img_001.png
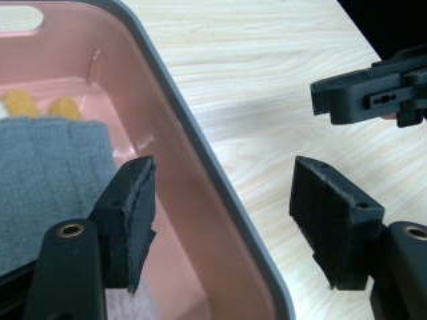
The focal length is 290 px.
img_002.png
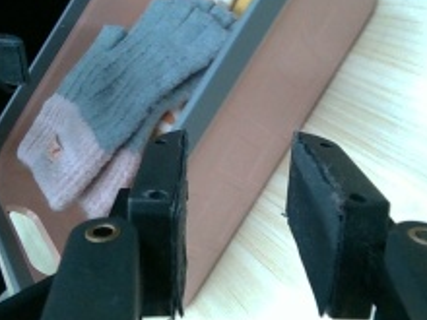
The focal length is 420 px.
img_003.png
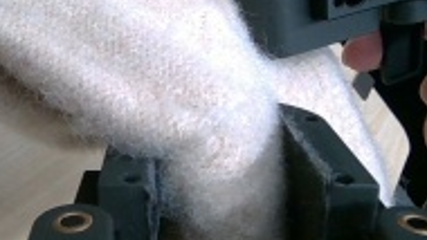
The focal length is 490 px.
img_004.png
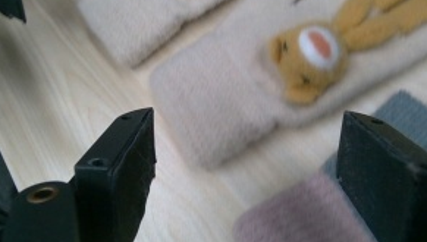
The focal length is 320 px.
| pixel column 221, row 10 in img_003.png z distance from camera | 4.2 inches |
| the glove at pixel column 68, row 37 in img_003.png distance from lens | 3.4 inches |
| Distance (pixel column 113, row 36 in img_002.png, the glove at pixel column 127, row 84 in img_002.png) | 2.1 inches |
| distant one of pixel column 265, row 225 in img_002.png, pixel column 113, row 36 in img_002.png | pixel column 113, row 36 in img_002.png |
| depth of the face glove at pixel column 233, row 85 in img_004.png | 7.5 inches |
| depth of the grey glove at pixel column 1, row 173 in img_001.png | 5.8 inches |
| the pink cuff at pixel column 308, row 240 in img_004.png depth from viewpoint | 5.6 inches |
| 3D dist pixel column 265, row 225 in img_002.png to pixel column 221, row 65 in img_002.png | 4.1 inches |
